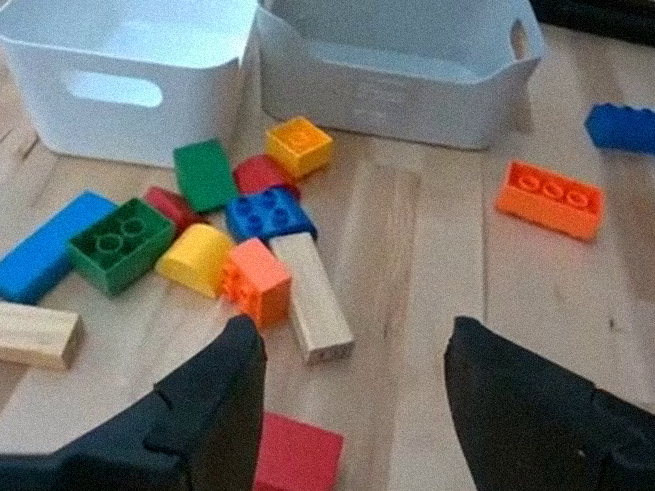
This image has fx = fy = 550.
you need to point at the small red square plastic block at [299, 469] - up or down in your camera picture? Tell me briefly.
Down.
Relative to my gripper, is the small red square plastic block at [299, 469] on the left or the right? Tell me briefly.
Left, judging by the image.
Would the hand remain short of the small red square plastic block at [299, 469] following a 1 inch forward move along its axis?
yes
